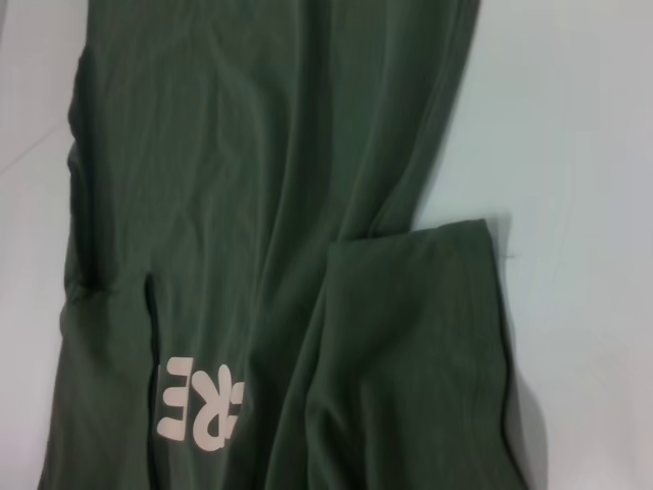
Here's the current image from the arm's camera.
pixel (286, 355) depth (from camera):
13.1 inches
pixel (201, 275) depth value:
16.7 inches
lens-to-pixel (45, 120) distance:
29.8 inches
